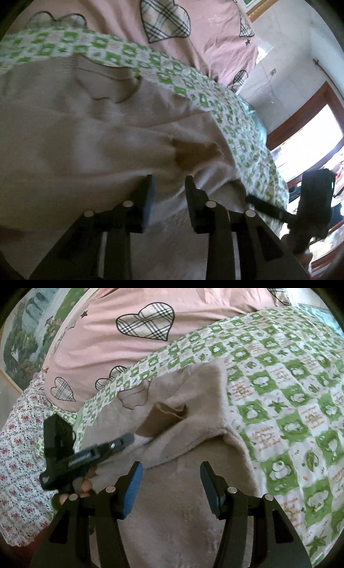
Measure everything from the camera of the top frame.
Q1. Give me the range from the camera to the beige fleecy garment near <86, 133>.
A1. 13.0 centimetres.

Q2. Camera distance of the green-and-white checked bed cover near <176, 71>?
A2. 35.8 centimetres.

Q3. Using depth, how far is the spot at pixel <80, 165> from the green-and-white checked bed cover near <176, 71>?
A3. 36.4 centimetres.

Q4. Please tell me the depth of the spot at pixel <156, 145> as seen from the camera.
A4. 18.6 centimetres.

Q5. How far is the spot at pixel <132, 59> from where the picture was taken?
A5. 26.5 centimetres.

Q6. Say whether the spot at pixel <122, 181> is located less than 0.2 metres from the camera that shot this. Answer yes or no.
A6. Yes.

